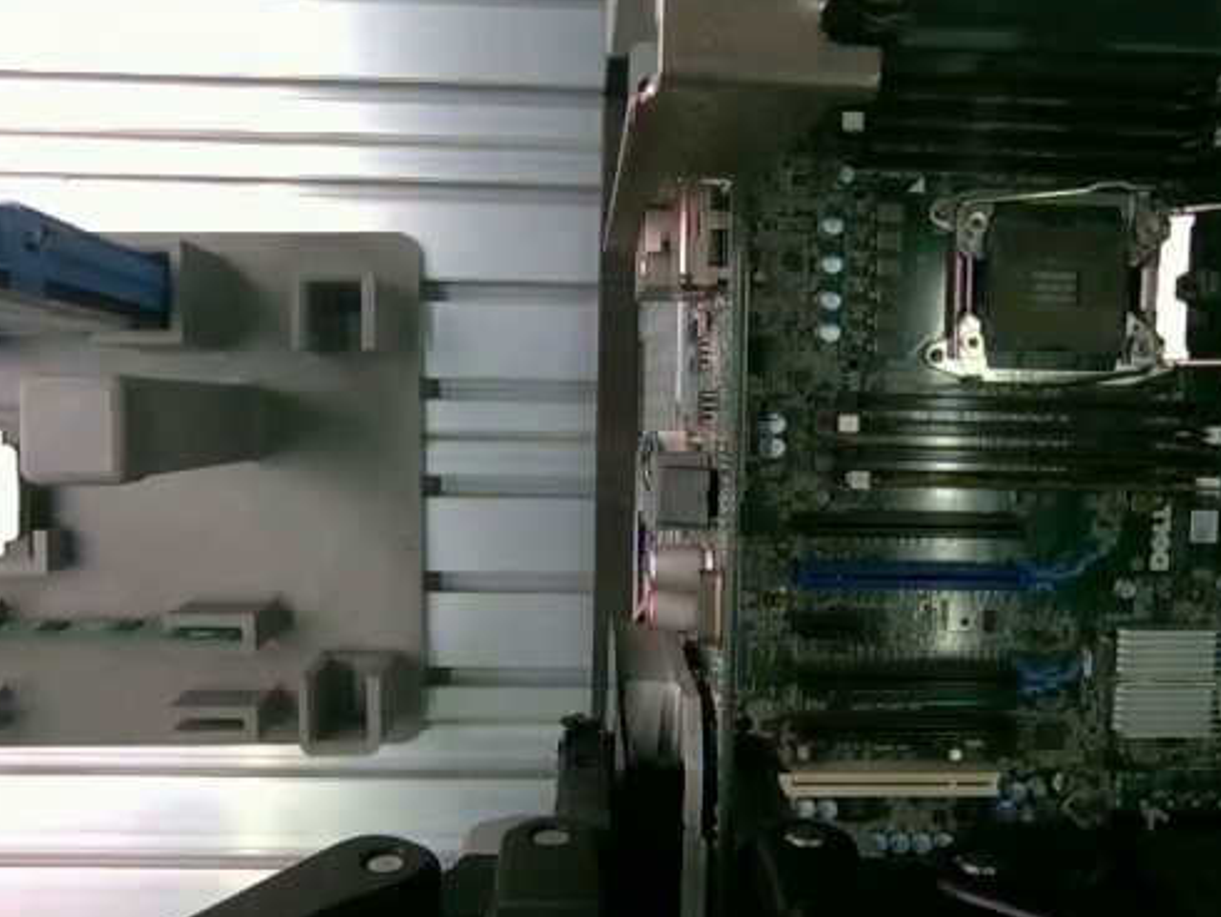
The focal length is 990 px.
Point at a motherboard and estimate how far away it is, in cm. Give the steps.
Pixel: (1047, 337)
Endpoints: (1030, 818), (1059, 66)
Apparent size = sqrt((1059 - 1030)^2 + (818 - 66)^2) = 753 px
True size: about 29.9 cm
Distance from the camera = focal length * true size / apparent size = 990 * 29.9 / 753 = 39.3 cm
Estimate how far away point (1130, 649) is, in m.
0.39
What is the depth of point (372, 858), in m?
0.10
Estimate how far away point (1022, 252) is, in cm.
38.5
